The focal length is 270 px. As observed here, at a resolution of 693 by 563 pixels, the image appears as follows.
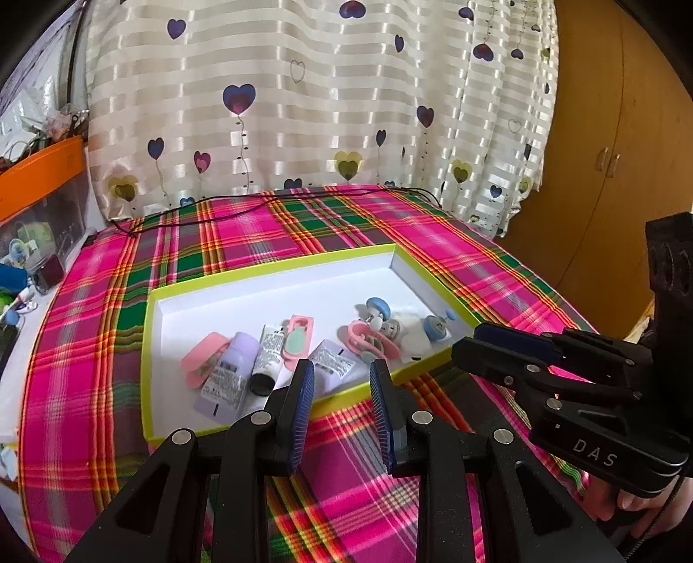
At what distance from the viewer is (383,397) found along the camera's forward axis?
95mm

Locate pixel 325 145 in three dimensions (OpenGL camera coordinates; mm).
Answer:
(-46, 353, -549)

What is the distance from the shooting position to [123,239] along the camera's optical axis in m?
0.347

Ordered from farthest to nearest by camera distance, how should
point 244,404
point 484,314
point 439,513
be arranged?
point 484,314 > point 244,404 > point 439,513

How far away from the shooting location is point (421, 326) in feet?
0.834

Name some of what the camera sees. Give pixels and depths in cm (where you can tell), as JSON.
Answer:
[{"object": "wooden cupboard", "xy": [615, 152]}, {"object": "black cable", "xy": [257, 208]}, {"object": "shallow yellow-green box", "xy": [277, 271], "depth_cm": 27.1}, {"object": "orange bin", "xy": [41, 173]}]

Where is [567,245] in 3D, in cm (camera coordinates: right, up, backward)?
(91.1, 21.2, -79.8)

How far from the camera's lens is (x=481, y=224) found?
938 millimetres

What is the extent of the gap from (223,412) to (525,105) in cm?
111.3

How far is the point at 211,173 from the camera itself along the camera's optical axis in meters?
0.478

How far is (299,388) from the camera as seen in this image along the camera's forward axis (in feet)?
0.315

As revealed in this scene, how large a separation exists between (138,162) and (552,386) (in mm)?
644

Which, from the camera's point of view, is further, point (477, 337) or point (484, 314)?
point (484, 314)

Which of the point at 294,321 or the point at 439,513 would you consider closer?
the point at 439,513

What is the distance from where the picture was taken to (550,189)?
78.3cm

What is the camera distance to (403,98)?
55.1 centimetres

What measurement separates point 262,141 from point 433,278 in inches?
17.69

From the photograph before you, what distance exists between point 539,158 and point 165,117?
3.914 ft
